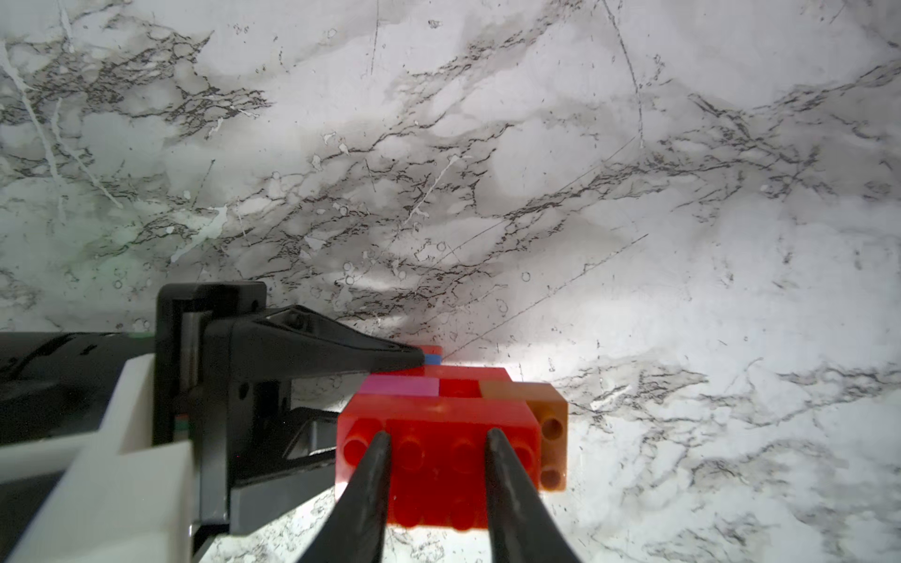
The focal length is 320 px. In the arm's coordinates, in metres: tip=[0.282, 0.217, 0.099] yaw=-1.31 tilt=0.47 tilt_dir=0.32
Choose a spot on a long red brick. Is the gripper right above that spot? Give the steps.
Long red brick: pixel (439, 487)
Where the gripper would land: (441, 452)
Offset right in the picture ≈ 0.000 m
Offset up in the picture ≈ -0.008 m
Picture right, in the arm's axes = (cos(yaw), sin(yaw)) = (cos(-1.31), sin(-1.31)) = (0.258, -0.966)
Picture up, in the arm's axes = (-sin(yaw), cos(yaw)) = (0.966, 0.258)
Move = offset right × picture right + offset up × picture up = 0.000 × (0.258, -0.966) + (-0.008) × (0.966, 0.258) = (-0.008, -0.002) m
Target = tip + move = (0.282, 0.217) + (-0.008, -0.002) = (0.274, 0.215) m
Length of the move = √((-0.008)² + (-0.002)²) = 0.008 m
Lined up (within 0.02 m)? 0.008 < 0.02, so yes
